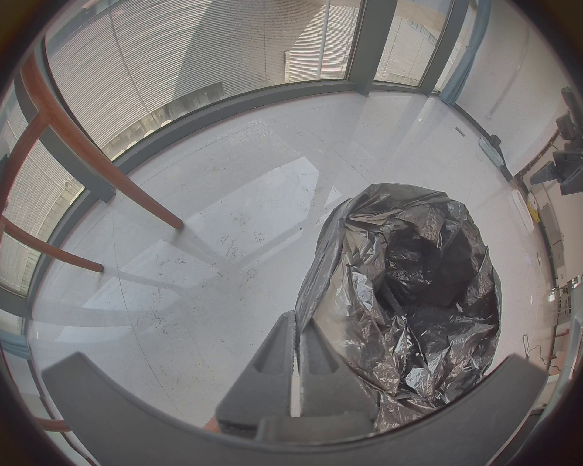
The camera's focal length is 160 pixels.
range the spot at pixel (202, 353) to the spot at pixel (178, 178) (m)	0.516
dist the spot at pixel (270, 293) to the spot at pixel (310, 190) (m)	0.294
far object the spot at pixel (178, 178) vs the spot at pixel (267, 251)	spot at pixel (178, 178)
the spot at pixel (267, 251) to the spot at pixel (398, 179) straight line (m)	0.524
sensor-to-spot at pixel (202, 353) distance (m)	0.262
farther from camera (the spot at pixel (270, 293) vs the spot at pixel (398, 179))	spot at pixel (398, 179)
the spot at pixel (162, 264) camera depth (m)	0.335
depth reading for the spot at pixel (310, 190) (m)	0.443
